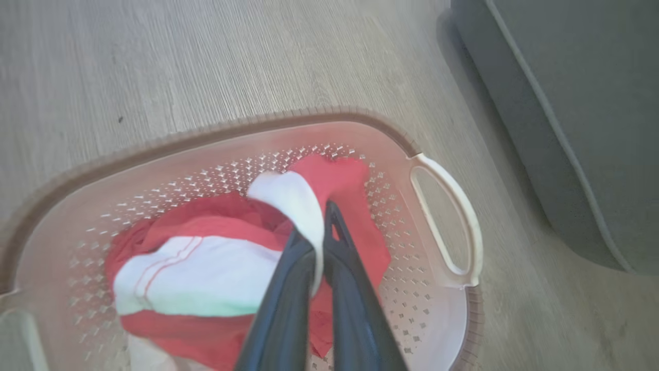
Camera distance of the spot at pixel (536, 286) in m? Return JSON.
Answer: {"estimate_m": 0.418}
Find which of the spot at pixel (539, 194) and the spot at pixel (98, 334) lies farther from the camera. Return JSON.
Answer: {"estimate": "spot at pixel (539, 194)"}
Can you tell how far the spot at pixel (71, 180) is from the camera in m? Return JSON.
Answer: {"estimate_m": 0.139}
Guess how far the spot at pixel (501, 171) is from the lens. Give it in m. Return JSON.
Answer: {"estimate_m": 0.455}
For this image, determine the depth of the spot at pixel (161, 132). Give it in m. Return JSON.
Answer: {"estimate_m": 0.308}
